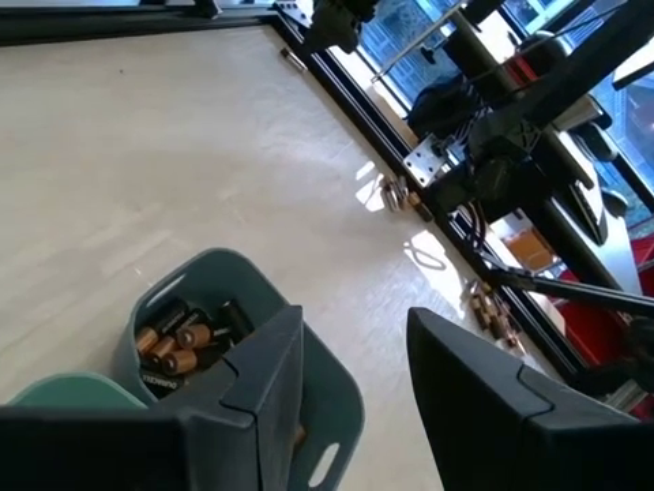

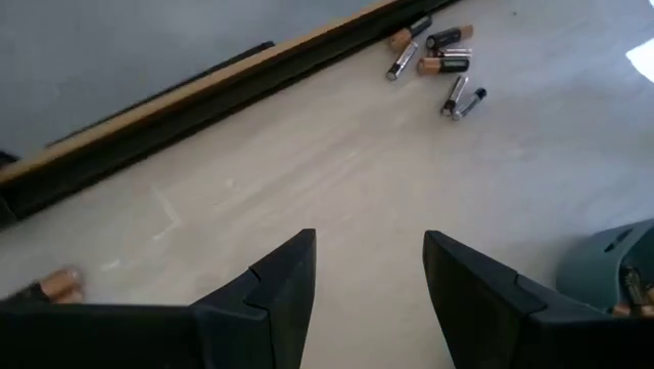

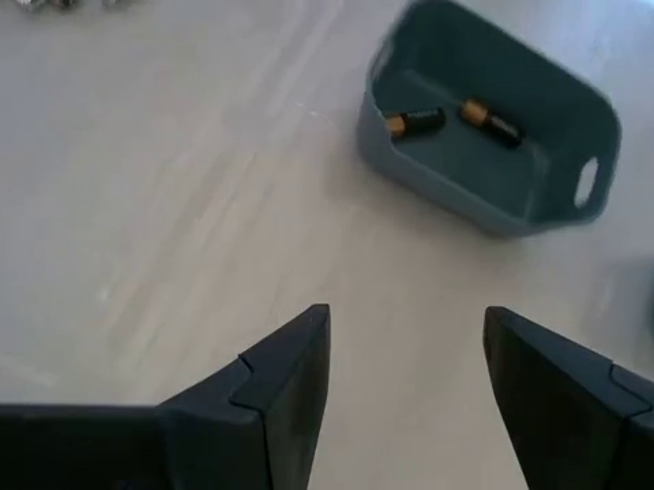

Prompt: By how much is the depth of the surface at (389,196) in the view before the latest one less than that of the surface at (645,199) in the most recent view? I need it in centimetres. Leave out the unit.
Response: 5.8

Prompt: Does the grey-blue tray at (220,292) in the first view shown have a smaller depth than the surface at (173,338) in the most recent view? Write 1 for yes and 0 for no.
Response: 0

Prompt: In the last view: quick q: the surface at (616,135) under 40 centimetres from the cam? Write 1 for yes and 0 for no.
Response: 1

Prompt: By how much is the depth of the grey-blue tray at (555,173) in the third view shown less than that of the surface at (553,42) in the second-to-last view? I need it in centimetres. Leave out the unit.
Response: 5.5

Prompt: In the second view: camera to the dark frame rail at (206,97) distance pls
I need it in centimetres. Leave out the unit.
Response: 25.0

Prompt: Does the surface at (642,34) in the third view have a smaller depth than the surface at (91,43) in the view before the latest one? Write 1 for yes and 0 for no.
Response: 0

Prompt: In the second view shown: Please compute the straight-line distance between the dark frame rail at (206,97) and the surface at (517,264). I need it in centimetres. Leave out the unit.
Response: 29.3

